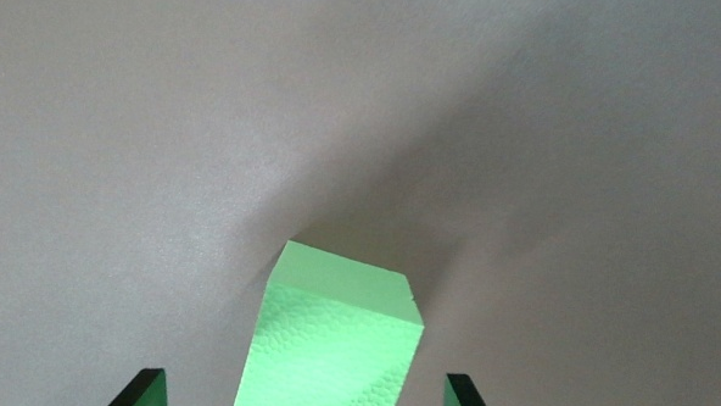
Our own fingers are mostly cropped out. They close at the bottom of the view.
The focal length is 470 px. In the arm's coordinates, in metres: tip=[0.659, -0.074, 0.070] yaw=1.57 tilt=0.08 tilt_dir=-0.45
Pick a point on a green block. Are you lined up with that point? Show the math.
Green block: at (340, 326)
Going straight down, the gripper lands at: (309, 372)
Error right in the picture ≈ 0.012 m
Error up in the picture ≈ 0.019 m
Picture right, in the arm's axes = (cos(yaw), sin(yaw)) = (cos(1.57), sin(1.57)) = (0.001, 1.000)
Picture up, in the arm's axes = (-sin(yaw), cos(yaw)) = (-1.000, 0.001)
Move = error right × picture right + error up × picture up = 0.012 × (0.001, 1.000) + 0.019 × (-1.000, 0.001) = (-0.019, 0.012) m
Goal = tip + move = (0.659, -0.074) + (-0.019, 0.012) = (0.640, -0.062) m
Length of the move = √((-0.019)² + 0.012²) = 0.022 m
Lined up (within 0.02 m)? 0.022 ≥ 0.02, so no
